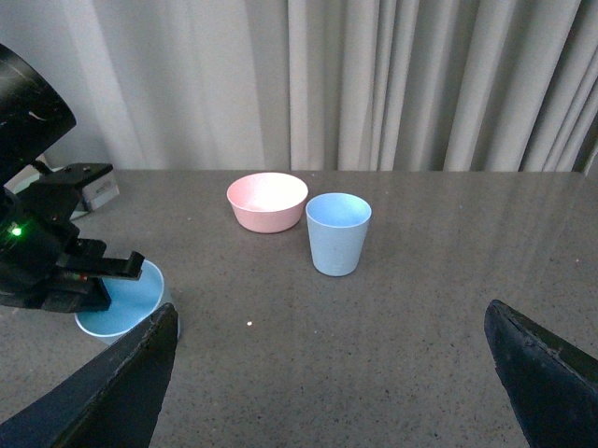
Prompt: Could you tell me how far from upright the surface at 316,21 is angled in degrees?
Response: 3 deg

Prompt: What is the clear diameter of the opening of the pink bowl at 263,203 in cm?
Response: 12 cm

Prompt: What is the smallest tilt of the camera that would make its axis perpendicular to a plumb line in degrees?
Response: 32 deg

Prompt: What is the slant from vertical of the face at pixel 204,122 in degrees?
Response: 8 deg

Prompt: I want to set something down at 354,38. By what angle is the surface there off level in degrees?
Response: 85 deg

